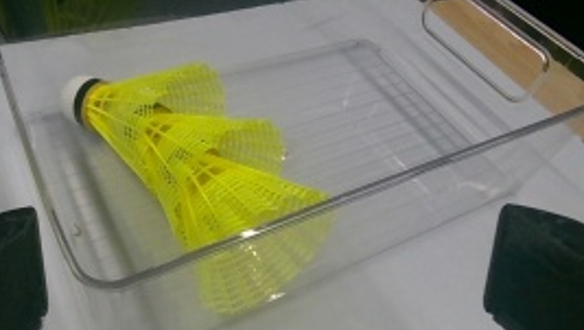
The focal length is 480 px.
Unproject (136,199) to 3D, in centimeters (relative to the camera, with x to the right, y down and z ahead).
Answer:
(-7.8, 1.7, 22.9)

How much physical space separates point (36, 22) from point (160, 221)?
11.1cm

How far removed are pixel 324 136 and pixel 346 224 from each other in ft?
0.392

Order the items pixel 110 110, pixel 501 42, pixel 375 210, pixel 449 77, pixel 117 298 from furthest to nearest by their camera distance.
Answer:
pixel 501 42 > pixel 449 77 > pixel 110 110 > pixel 375 210 > pixel 117 298

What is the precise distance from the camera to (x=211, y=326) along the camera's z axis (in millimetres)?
191

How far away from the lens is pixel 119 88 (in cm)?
22.0

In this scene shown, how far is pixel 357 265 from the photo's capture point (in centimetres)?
23.7

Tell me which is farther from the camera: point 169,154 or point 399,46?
point 399,46

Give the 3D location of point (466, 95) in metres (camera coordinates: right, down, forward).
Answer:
(0.121, -0.048, 0.358)

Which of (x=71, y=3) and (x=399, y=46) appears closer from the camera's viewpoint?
(x=71, y=3)

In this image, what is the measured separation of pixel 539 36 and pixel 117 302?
25.6 cm

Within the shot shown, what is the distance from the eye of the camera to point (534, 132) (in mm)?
212

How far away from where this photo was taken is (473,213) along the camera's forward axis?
0.281m

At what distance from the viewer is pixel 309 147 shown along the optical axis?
0.285 m

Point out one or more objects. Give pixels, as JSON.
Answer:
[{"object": "clear plastic bin", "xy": [528, 127]}]

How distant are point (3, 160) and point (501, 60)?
0.352 m

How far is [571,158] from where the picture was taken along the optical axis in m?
0.336

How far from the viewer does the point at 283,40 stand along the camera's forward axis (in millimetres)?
352
